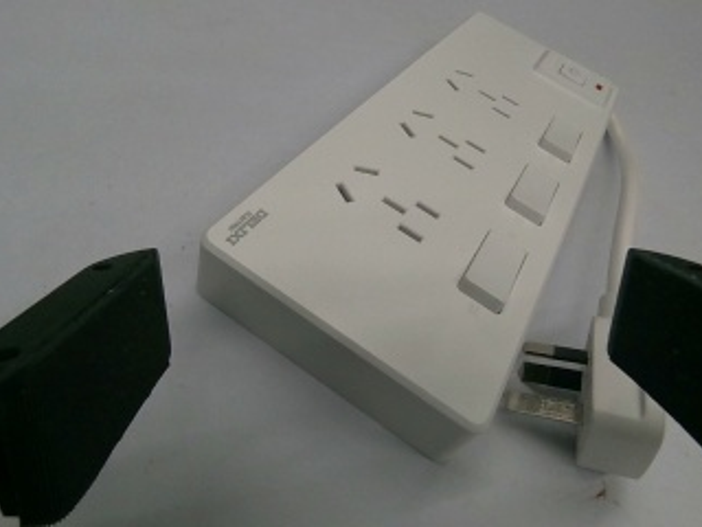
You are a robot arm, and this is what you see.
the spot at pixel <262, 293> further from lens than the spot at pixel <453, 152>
no
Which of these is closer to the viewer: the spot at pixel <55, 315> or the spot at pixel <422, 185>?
the spot at pixel <55, 315>
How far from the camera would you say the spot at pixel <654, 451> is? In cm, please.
12.1cm
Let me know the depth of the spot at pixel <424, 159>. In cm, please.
16.6cm
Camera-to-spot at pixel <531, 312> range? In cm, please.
13.6cm
